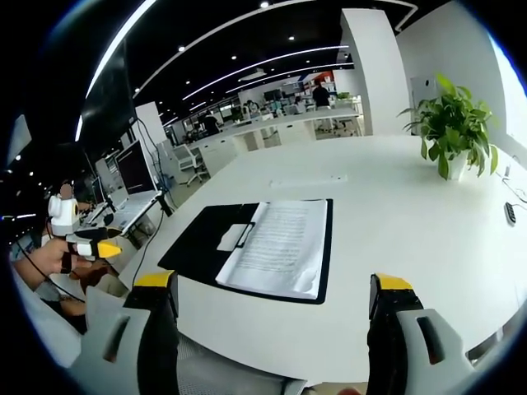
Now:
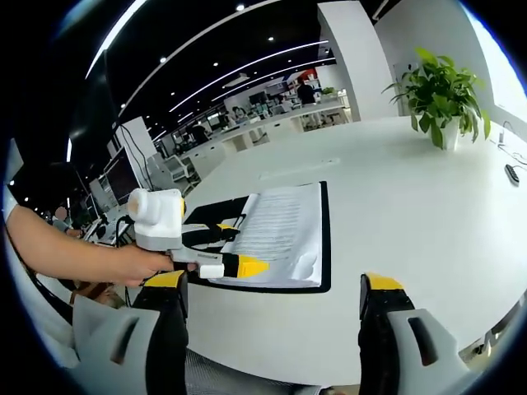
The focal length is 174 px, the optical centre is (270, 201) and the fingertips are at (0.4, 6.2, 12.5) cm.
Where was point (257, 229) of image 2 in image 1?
[265, 239]
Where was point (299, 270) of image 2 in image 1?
[300, 284]
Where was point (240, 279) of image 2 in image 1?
[246, 284]
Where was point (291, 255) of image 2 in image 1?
[295, 269]
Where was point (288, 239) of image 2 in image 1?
[293, 253]
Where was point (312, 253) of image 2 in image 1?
[313, 270]
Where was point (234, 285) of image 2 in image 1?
[240, 289]
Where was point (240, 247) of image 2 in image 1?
[249, 255]
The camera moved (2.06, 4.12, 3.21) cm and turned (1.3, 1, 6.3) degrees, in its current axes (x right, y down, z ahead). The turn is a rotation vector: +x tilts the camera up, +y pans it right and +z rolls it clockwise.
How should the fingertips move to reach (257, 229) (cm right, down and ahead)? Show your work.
Match in image 1: (265, 239)
Lens distortion: small
With the camera's turn undone = (265, 239) rotated by (-1.3, -1, -6.3) degrees = (266, 244)
Parallax in y = 244 - 229 = 15 px
Pixels from centre = 244 - 201 = 43 px
Depth = (focal length * move down - pixels from centre * move ahead) / parallax = (174 * 4.12 - 43 * 3.21) / 15 = (716.88 - 138.03) / 15 = 578.85 / 15 = 38.6 cm
Right of the camera = (x - centre x) * depth / focal length = (257 - 270) * 38.6 / 174 = -2.9 cm
Down from the camera = (y - centre y) * depth / focal length = (229 - 201) * 38.6 / 174 = 6.2 cm
Offset = (right, down, depth) - fingertips = (-2.9, 6.2, 38.6) - (0.4, 6.2, 12.5) = (-3.3, 0.0, 26.1) cm
Would the fingertips close on that exact spot? no
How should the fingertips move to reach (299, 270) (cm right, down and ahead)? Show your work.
Match in image 1: (300, 284)
Lens distortion: too large to triangulate
Estimated depth: about 24.8 cm
Right of the camera: about 4.4 cm
Down from the camera: about 10.5 cm
Offset = (right, down, depth) - fingertips = (4.4, 10.5, 24.8) - (0.4, 6.2, 12.5) = (4.0, 4.3, 12.3) cm
Would the fingertips close on that exact spot? no
